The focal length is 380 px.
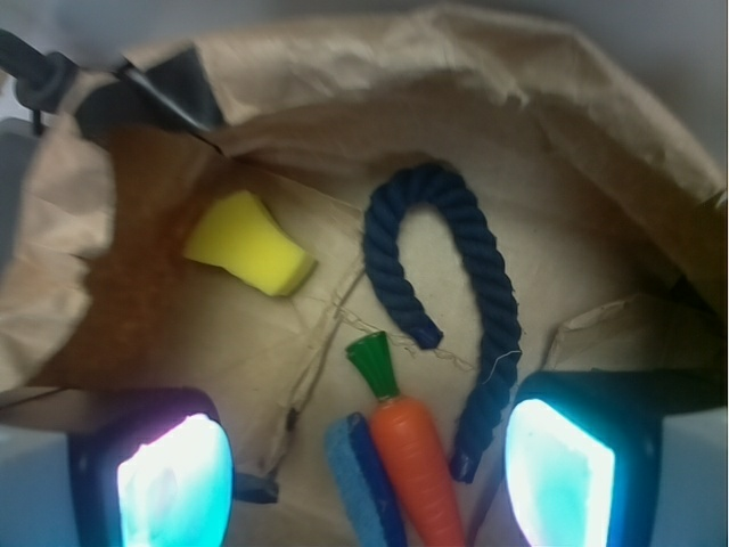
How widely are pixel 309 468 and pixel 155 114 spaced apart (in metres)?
0.169

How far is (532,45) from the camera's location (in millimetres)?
95

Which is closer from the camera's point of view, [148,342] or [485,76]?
[485,76]

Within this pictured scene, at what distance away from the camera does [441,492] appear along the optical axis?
16.0cm

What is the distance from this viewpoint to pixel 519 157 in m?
0.160

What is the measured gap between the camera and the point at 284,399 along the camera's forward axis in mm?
190

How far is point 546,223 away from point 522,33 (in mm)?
103

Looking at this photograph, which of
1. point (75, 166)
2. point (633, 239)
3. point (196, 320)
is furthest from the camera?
point (196, 320)

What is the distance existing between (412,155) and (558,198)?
0.069 m

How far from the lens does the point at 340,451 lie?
16.3 centimetres

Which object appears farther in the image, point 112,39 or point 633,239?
point 112,39

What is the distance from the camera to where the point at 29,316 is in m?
0.100

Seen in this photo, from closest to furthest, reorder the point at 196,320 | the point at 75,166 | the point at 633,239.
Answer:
1. the point at 75,166
2. the point at 633,239
3. the point at 196,320

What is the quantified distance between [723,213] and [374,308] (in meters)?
0.137

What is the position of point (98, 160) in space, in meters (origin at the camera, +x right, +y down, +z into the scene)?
(-0.063, -0.030, 0.091)

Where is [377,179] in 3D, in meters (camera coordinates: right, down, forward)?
(0.016, -0.051, 0.191)

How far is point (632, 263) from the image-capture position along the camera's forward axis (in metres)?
0.167

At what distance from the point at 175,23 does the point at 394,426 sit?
26.7cm

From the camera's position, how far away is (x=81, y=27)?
22.7cm

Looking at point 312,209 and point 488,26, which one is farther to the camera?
point 312,209

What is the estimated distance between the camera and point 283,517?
0.186 m

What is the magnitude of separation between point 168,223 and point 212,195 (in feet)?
0.088

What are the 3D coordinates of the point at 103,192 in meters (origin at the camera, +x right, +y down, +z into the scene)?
(-0.067, -0.024, 0.100)
